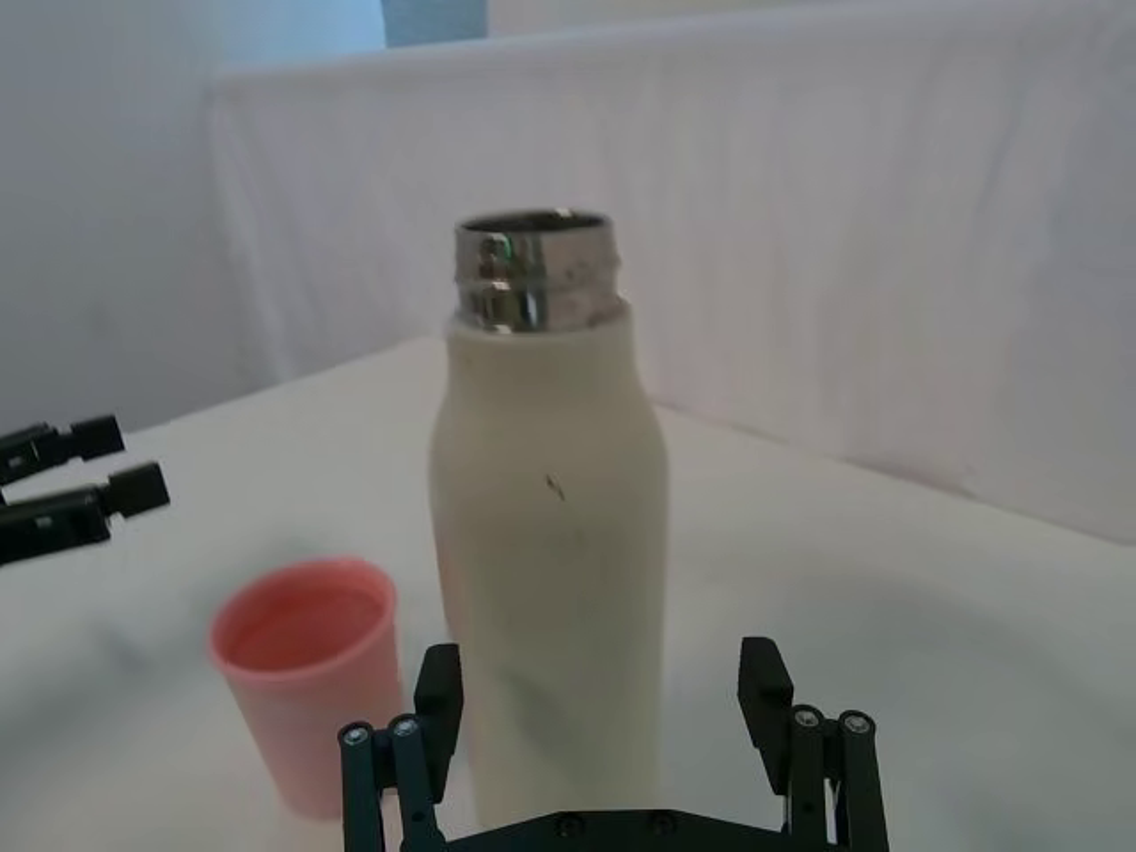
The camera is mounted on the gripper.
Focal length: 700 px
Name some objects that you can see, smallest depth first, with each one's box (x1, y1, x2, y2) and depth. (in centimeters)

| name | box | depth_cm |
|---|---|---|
| white metal bottle | [430, 211, 667, 827] | 16.1 |
| pink plastic cup | [209, 557, 403, 818] | 29.2 |
| white cloth | [213, 0, 1136, 541] | 43.1 |

